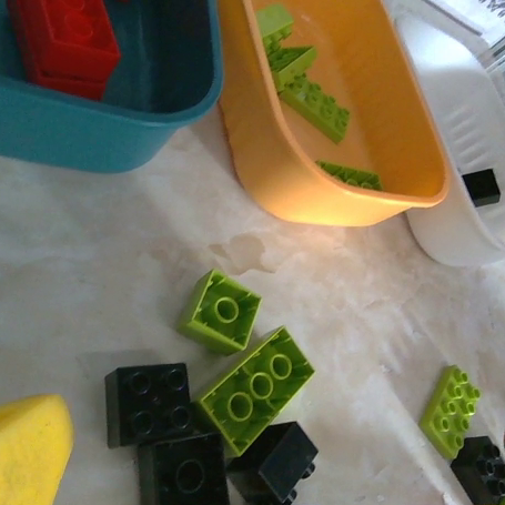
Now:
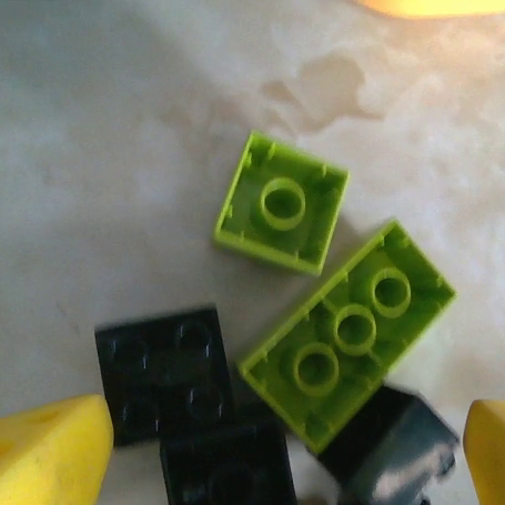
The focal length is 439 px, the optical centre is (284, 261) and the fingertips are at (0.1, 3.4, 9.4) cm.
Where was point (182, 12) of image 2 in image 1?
[169, 198]
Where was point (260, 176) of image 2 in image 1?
[212, 293]
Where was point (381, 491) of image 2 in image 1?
[276, 476]
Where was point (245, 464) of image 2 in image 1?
[199, 460]
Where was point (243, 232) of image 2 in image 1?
[206, 322]
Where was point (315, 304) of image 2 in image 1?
[239, 370]
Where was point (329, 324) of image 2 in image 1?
[247, 381]
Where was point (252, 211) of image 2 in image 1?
[210, 311]
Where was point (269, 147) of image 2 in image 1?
[221, 277]
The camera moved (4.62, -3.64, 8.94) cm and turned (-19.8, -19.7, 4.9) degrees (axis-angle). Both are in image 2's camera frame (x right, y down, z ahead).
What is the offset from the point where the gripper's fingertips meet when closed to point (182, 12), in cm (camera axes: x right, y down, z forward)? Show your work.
Match in image 1: (169, 198)
Lens distortion: small
With the camera's turn undone = (169, 198) rotated by (19.8, 19.7, -4.9) degrees = (307, 37)
Parallax in x = 307 - 182 = 125 px
Pixels from centre = 307 - 284 = 23 px
Depth = (focal length * move right - pixels from centre * move ahead) / parallax = (439 * 4.62 - 23 * 8.94) / 125 = (2028.18 - 205.62) / 125 = 1822.56 / 125 = 14.6 cm
Right of the camera = (x - centre x) * depth / focal length = (182 - 284) * 14.6 / 439 = -3.4 cm
Down from the camera = (y - centre y) * depth / focal length = (12 - 261) * 14.6 / 439 = -8.3 cm
Offset = (right, down, depth) - fingertips = (-3.4, -8.3, 14.6) - (0.1, 3.4, 9.4) = (-3.5, -11.7, 5.2) cm
Would the fingertips close on that exact spot? no
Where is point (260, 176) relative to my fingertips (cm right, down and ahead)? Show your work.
Match in image 1: (212, 293)
Lens distortion: small
With the camera's turn undone = (212, 293) rotated by (19.8, 19.7, -4.9) degrees = (362, 136)
Parallax in x = 362 - 260 = 102 px
Pixels from centre = 362 - 284 = 78 px
Depth = (focal length * move right - pixels from centre * move ahead) / parallax = (439 * 4.62 - 78 * 8.94) / 102 = (2028.18 - 697.32) / 102 = 1330.86 / 102 = 13.0 cm
Right of the camera = (x - centre x) * depth / focal length = (260 - 284) * 13.0 / 439 = -0.7 cm
Down from the camera = (y - centre y) * depth / focal length = (176 - 261) * 13.0 / 439 = -2.5 cm
Offset = (right, down, depth) - fingertips = (-0.7, -2.5, 13.0) - (0.1, 3.4, 9.4) = (-0.8, -5.9, 3.6) cm
Would the fingertips close on that exact spot? no
